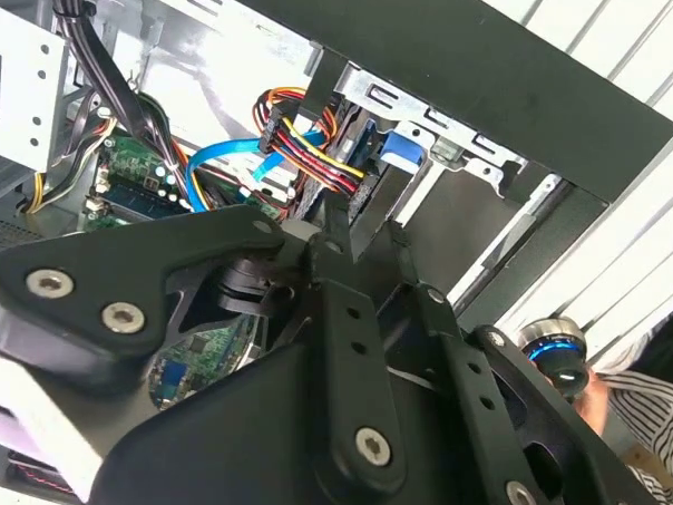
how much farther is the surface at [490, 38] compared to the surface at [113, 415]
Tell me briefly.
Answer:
About 8.4 cm further away.
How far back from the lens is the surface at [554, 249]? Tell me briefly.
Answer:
That's 19.2 cm.
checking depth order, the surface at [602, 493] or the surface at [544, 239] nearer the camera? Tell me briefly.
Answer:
The surface at [602, 493] is closest.
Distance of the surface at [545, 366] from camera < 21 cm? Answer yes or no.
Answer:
No.
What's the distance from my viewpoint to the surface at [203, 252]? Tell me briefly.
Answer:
The camera is 9.0 cm from the surface at [203, 252].
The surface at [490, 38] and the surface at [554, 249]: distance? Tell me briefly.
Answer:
Roughly 9.3 cm in a straight line.
